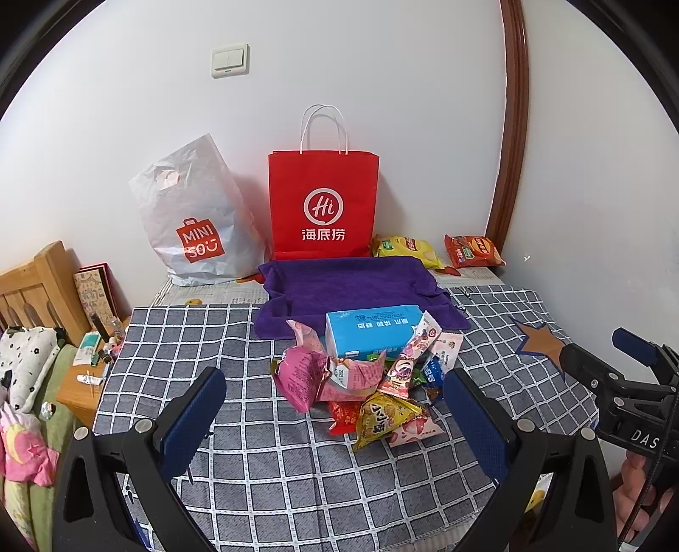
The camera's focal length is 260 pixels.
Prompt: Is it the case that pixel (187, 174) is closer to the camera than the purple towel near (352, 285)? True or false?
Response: true

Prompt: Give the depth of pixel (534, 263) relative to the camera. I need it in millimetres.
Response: 608 mm

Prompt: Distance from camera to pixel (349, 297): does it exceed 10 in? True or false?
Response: true

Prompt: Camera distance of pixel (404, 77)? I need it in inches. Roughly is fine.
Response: 18 in

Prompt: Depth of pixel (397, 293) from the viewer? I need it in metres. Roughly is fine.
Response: 0.54 m

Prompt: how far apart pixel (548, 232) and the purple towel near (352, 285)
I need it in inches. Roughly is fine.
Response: 23 in

